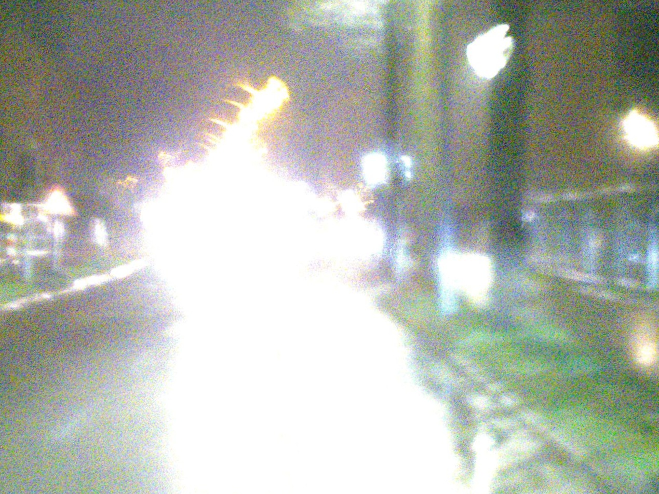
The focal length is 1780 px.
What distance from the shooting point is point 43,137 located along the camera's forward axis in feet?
144

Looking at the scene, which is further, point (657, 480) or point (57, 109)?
point (57, 109)

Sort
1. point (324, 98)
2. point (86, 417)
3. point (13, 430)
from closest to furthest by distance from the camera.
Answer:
point (13, 430) < point (86, 417) < point (324, 98)

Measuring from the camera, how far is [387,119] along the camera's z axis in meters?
51.0

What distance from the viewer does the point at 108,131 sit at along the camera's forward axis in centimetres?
4440

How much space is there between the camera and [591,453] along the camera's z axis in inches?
458

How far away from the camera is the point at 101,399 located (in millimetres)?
15683

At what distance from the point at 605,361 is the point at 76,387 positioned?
5209mm

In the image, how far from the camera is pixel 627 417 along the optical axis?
13.4m

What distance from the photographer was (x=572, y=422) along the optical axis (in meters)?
13.2

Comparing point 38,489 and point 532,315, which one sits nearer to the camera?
point 38,489

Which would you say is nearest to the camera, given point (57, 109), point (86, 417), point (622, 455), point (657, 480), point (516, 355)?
point (657, 480)

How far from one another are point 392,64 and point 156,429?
38447 millimetres

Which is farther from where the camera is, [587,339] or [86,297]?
[86,297]

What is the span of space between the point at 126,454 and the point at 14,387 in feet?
16.5

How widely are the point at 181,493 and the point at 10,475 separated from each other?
149 centimetres

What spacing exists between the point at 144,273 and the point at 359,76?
9.95m

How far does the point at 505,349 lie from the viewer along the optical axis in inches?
777

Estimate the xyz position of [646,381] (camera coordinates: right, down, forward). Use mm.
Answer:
(2851, 1204, 16046)

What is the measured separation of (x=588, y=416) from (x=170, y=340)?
34.5 ft

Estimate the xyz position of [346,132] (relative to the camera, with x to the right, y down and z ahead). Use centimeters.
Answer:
(49, -326, 5100)

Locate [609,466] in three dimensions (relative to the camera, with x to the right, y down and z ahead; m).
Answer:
(1.73, 1.34, 10.97)

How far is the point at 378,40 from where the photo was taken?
50.9 metres
